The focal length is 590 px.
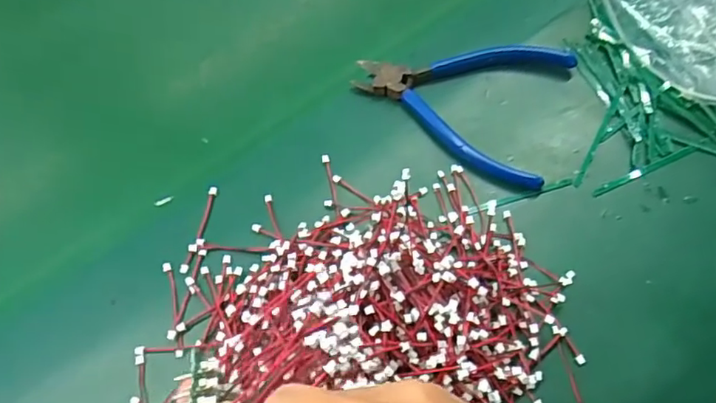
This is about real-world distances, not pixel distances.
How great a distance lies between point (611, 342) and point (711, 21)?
24.1cm

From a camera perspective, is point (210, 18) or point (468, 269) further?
point (210, 18)

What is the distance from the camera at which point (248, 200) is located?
377 mm

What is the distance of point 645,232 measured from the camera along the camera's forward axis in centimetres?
34.5

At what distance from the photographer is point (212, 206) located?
380 mm

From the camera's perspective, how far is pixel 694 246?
0.339m

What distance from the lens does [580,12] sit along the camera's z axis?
426 mm

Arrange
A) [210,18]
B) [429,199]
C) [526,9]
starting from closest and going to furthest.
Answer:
1. [429,199]
2. [526,9]
3. [210,18]

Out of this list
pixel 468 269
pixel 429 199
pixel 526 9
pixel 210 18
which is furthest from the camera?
pixel 210 18

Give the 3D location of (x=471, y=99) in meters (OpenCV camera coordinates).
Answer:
(0.078, -0.070, 0.401)

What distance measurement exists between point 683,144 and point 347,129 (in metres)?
0.219

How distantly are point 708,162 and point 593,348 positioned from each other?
149 mm

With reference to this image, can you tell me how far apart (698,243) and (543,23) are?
0.642 ft

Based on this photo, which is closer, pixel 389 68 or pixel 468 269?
pixel 468 269

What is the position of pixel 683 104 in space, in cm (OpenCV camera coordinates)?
(21.6, -6.5, 37.6)

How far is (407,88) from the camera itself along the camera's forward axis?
15.66 inches

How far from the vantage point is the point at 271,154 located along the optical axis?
0.393 metres

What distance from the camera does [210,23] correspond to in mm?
563

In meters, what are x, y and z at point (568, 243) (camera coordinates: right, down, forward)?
(0.127, 0.025, 0.343)

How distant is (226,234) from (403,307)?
12.6cm

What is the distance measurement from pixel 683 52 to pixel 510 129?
0.127 meters

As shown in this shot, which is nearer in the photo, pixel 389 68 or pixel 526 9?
pixel 389 68

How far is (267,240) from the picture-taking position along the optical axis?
0.362 meters
